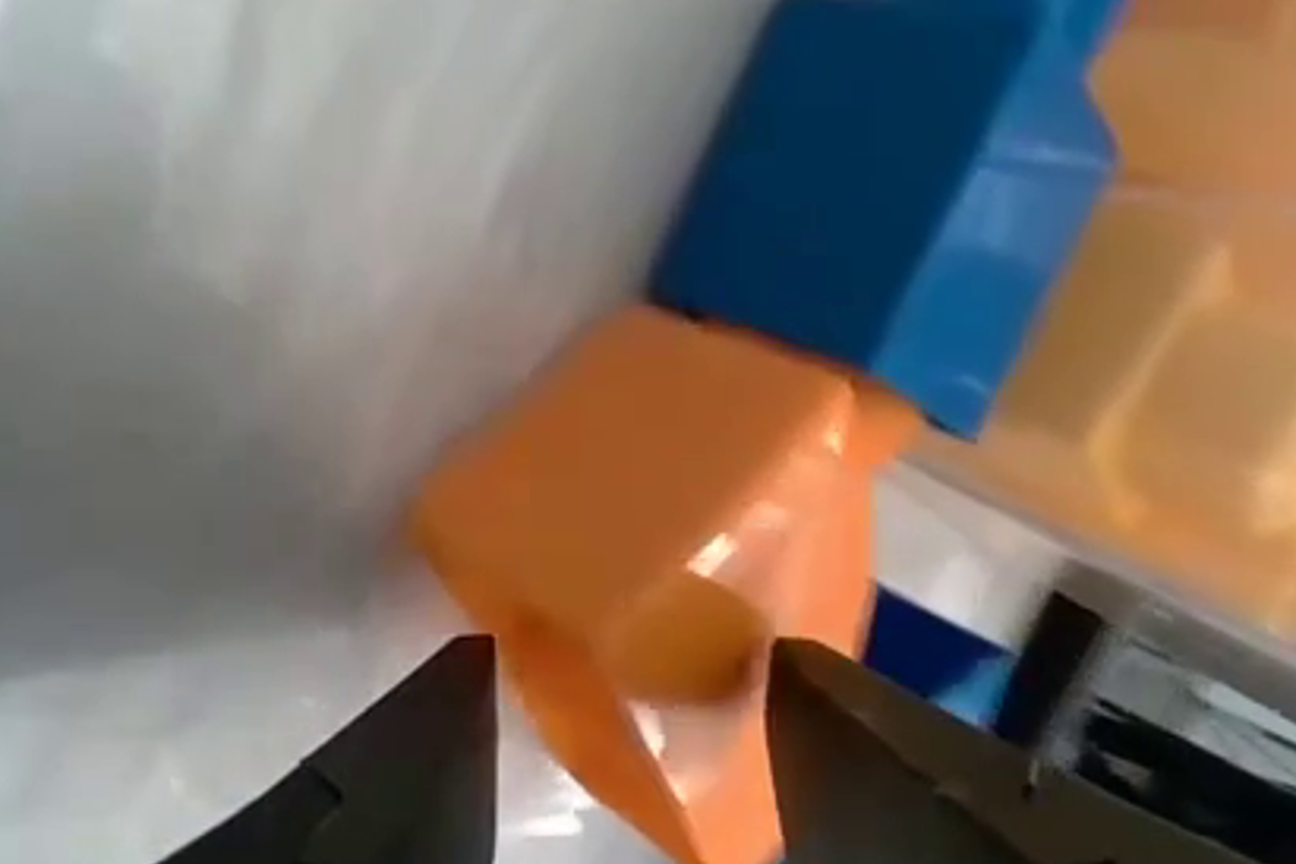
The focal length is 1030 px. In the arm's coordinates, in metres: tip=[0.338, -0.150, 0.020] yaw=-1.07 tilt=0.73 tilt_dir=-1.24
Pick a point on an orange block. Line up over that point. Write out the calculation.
Orange block: pixel (666, 569)
Where the gripper would land: (618, 694)
Gap right in the image ≈ -0.004 m
Gap up in the image ≈ 0.020 m
Image right, in the arm's axes = (cos(yaw), sin(yaw)) = (cos(-1.07), sin(-1.07)) = (0.480, -0.877)
Image up, in the arm's axes = (-sin(yaw), cos(yaw)) = (0.877, 0.480)
Move = gap right × image right + gap up × image up = -0.004 × (0.480, -0.877) + 0.020 × (0.877, 0.480) = (0.016, 0.013) m
New position = tip + move = (0.338, -0.150) + (0.016, 0.013) = (0.354, -0.137) m
Length of the move = √(0.016² + 0.013²) = 0.021 m
Already lined up (within 0.02 m)? 0.021 ≥ 0.02, so no
